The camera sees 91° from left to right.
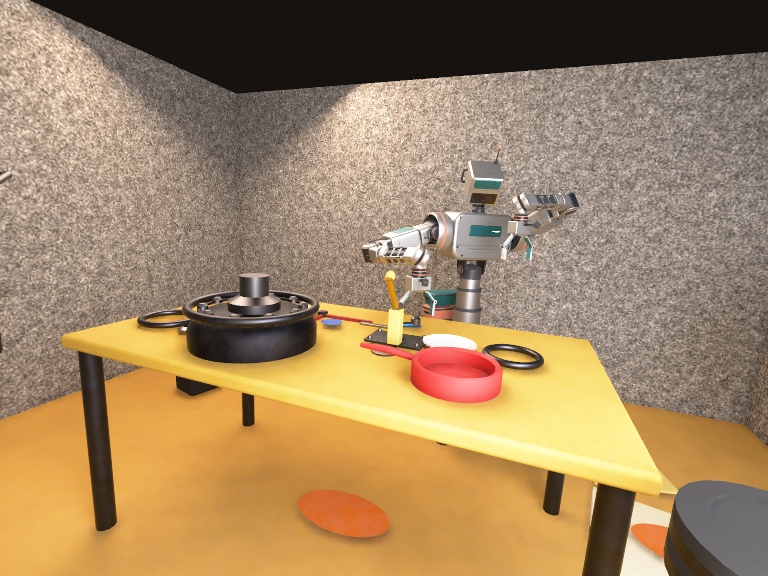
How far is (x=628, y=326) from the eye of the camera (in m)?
2.731

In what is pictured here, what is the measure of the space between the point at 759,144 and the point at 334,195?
2.960 m

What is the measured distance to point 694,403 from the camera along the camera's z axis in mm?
2660

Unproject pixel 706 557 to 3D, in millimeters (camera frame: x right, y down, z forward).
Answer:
(384, 321, 449)

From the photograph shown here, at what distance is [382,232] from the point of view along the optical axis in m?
3.284

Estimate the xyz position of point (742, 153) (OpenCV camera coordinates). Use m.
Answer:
(2.246, -0.843, 2.364)

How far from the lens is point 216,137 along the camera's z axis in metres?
3.425

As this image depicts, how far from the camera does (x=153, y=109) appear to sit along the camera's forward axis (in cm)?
284.0

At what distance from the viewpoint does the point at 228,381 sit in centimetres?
107.6

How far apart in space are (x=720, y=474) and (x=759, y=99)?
7.279ft

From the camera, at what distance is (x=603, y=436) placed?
855mm

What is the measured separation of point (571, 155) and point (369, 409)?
100.69 inches

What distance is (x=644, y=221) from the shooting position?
2599 millimetres

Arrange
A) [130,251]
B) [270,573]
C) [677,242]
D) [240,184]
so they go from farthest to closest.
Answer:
[240,184], [130,251], [677,242], [270,573]

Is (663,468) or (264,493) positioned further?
(663,468)

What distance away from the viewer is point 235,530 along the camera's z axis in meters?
1.508

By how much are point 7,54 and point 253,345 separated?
2.349 metres

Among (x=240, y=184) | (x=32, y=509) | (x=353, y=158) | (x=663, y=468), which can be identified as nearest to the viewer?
(x=32, y=509)

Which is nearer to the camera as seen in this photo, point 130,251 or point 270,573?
point 270,573

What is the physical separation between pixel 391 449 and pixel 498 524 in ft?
2.188

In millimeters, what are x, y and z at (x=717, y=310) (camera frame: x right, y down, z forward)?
(2238, 151, 2531)

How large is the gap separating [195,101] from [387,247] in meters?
2.569
